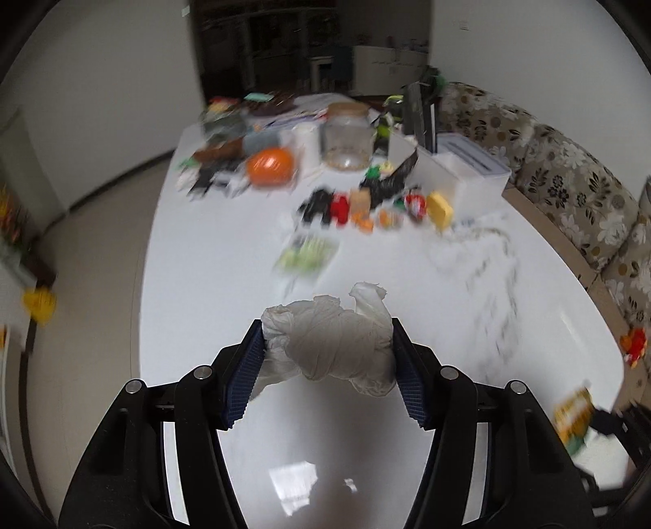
the marble table at (211, 243) distance from viewpoint:
0.42 m.
